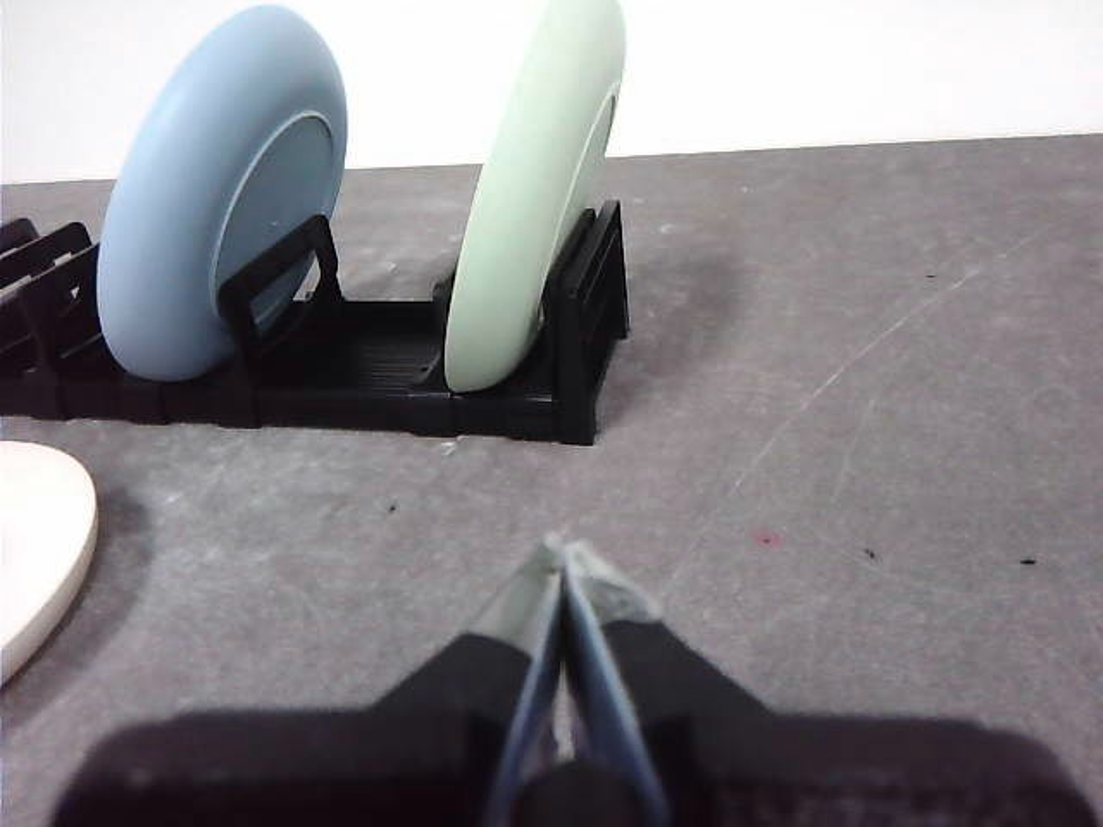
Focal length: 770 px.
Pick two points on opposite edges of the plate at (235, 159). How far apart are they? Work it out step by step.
Physical size ≈ 18.1 cm
Opposite edges: (106, 345), (325, 43)
Apparent size = sqrt((325 - 106)^2 + (345 - 43)^2) = 373 px
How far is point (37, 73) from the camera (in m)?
0.857
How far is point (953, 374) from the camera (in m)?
0.381
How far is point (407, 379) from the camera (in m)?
0.427
